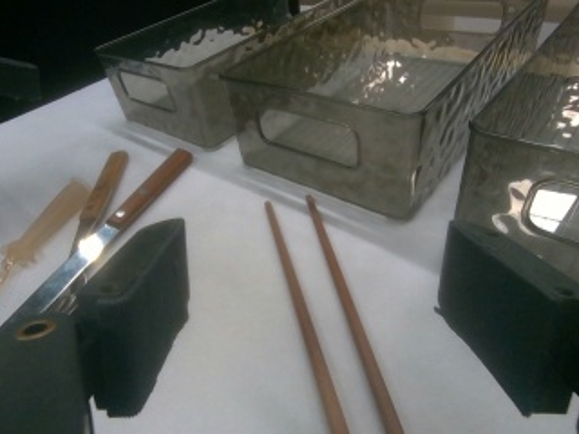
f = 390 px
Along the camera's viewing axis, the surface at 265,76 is 318 millimetres out.
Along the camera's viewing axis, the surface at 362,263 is 234 millimetres out.
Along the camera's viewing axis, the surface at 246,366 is 193 millimetres out.
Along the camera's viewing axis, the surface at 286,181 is 303 millimetres out.
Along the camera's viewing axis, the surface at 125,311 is 64 millimetres out.
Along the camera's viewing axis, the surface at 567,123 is 312 millimetres out.
